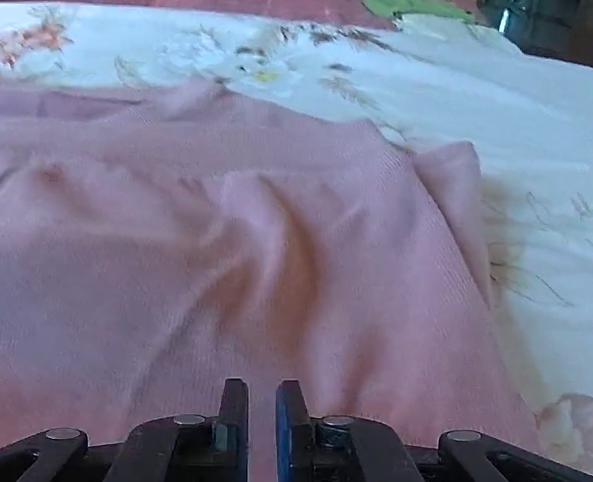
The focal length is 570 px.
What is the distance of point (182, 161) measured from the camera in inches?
11.16

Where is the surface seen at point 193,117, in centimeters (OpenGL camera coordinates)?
(-5.8, 7.0, -31.9)

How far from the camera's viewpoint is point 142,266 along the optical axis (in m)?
0.21

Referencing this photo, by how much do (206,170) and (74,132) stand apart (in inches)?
3.27

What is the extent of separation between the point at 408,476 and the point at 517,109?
37.5 cm

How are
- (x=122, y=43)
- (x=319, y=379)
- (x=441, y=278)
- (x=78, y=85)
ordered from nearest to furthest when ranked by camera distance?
1. (x=319, y=379)
2. (x=441, y=278)
3. (x=78, y=85)
4. (x=122, y=43)

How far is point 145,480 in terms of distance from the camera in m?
0.07

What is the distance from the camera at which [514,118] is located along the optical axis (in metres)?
0.38

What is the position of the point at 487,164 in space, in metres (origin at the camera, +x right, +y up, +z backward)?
(0.113, 0.046, -0.328)

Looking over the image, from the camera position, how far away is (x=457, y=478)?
79 mm

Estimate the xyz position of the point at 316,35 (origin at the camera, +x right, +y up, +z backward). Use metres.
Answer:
(0.017, 0.170, -0.456)

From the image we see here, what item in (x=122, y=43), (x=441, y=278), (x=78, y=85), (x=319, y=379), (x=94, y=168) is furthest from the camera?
(x=122, y=43)

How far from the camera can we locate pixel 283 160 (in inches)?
11.58

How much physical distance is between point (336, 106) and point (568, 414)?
239mm

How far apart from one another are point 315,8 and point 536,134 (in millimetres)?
1134

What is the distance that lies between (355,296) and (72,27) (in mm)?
352

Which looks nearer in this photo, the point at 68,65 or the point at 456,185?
the point at 456,185

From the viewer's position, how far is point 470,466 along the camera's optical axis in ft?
0.26

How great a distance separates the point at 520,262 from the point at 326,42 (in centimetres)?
26.2

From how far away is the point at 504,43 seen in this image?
1.29m

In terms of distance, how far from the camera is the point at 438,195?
0.908 feet

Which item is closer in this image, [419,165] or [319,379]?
[319,379]

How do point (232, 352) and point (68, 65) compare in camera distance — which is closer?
point (232, 352)
